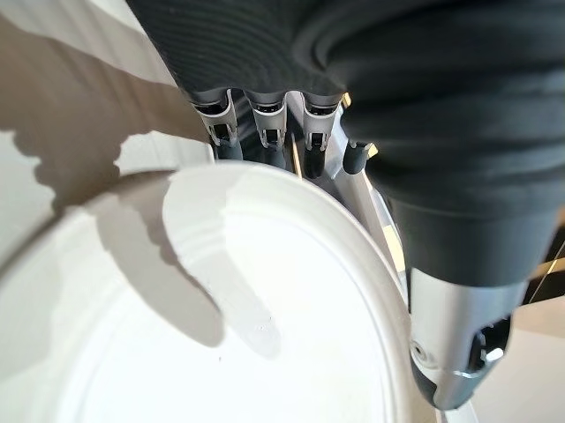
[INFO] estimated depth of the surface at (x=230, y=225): 0.14 m
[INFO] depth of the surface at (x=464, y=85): 0.05 m
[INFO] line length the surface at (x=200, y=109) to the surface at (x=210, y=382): 0.12 m
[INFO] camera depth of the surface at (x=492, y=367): 0.08 m
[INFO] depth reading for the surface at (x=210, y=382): 0.13 m
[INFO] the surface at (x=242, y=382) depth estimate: 0.14 m
